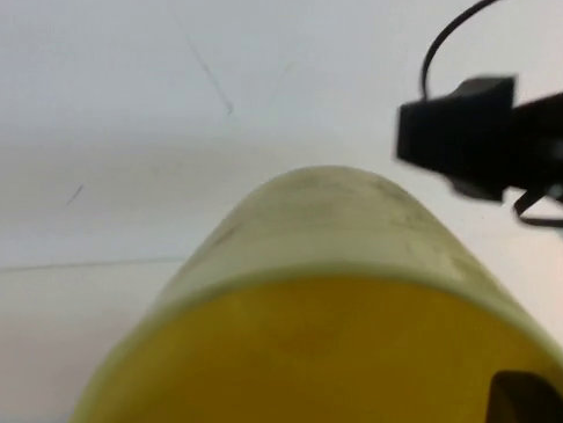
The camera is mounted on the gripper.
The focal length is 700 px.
Looking at point (260, 45) and point (412, 106), the camera sits closer to point (412, 106).
In camera coordinates, point (125, 31) has a depth of 52.2 cm.
Point (36, 123) sits 53.3 cm from the camera.
